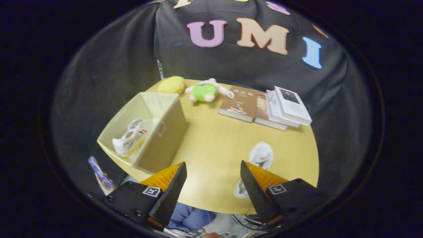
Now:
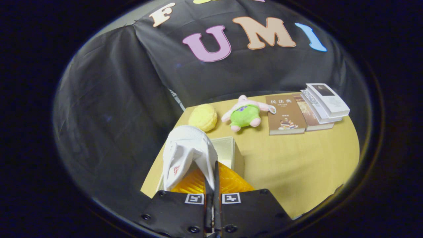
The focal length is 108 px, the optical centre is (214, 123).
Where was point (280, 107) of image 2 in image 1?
[239, 96]
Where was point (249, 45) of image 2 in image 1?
[238, 42]
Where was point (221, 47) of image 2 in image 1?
[214, 37]
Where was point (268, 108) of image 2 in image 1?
[226, 93]
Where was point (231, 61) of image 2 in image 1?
[218, 51]
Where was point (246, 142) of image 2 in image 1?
[196, 113]
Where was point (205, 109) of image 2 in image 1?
[175, 79]
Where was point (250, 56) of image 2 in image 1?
[236, 51]
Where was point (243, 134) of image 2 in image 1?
[197, 106]
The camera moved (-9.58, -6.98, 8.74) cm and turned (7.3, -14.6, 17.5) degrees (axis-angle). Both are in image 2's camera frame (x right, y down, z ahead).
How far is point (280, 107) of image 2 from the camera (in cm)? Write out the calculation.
In image 1: (239, 96)
Lens distortion: too large to triangulate
Estimated depth ≈ 47.4 cm
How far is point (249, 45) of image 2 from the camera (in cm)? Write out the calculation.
In image 1: (238, 42)
Lens distortion: too large to triangulate
Estimated depth ≈ 51.7 cm
